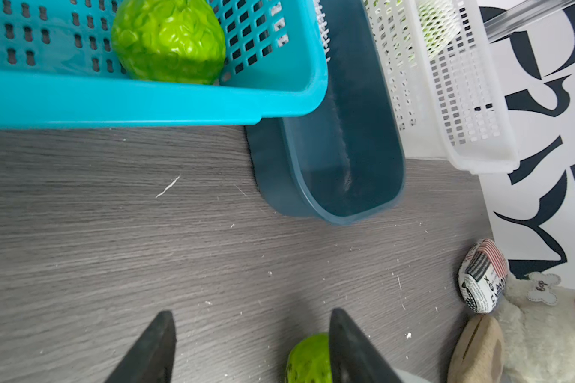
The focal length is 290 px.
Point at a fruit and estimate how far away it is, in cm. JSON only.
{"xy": [166, 34], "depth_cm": 16.6}
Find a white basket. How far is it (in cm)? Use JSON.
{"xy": [454, 69], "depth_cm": 47.0}
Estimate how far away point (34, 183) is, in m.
0.168
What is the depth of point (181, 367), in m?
0.192
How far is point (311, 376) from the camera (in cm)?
20.9
